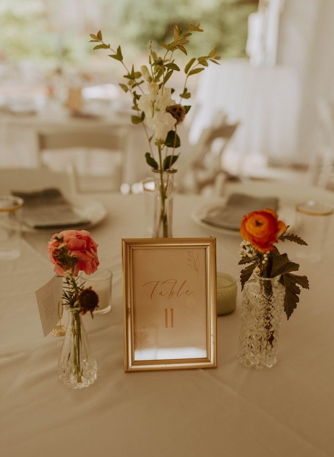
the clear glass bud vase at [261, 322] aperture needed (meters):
0.062
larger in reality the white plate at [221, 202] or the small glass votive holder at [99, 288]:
white plate
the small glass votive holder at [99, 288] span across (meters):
0.049
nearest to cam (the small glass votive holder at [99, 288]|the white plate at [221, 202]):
small glass votive holder
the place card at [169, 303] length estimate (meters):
0.209
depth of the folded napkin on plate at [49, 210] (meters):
1.541
